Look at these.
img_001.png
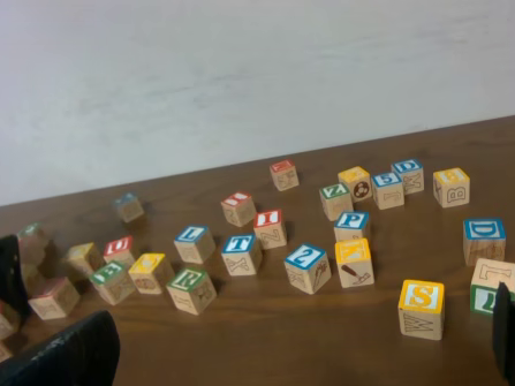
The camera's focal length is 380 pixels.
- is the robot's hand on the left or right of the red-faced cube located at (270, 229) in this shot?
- right
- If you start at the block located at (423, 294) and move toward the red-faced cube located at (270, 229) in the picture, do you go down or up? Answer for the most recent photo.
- up
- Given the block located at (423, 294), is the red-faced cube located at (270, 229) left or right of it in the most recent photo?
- left
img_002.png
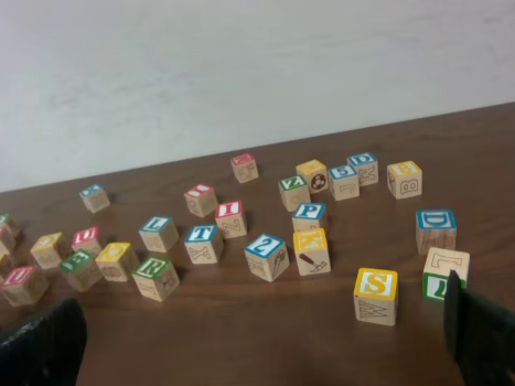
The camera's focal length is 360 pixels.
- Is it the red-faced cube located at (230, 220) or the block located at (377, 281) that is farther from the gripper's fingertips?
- the red-faced cube
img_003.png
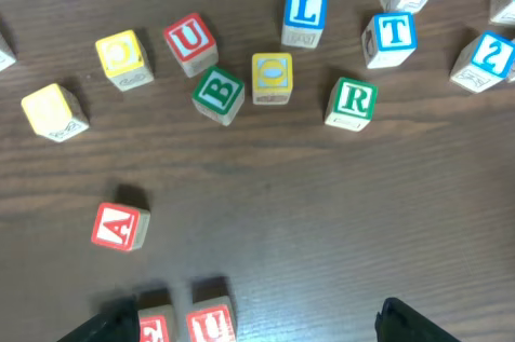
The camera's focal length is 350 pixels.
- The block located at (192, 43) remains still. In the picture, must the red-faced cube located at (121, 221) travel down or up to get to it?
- up
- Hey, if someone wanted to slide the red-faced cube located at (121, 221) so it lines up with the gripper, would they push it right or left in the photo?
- right
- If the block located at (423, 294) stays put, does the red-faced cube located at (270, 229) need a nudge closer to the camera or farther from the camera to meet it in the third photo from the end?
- closer
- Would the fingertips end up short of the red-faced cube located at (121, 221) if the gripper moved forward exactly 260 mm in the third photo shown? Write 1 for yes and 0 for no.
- 0
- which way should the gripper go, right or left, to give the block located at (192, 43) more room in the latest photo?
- right
